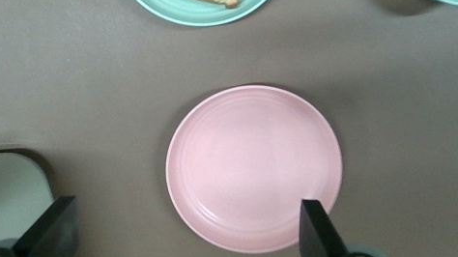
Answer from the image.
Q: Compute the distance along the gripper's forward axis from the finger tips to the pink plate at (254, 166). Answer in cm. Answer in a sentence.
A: The axial distance from the jaws to the pink plate at (254, 166) is 27.4 cm.
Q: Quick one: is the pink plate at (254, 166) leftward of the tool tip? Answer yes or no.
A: no
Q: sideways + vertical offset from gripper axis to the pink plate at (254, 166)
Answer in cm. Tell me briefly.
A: Move the gripper 5.8 cm right and 6.6 cm down.
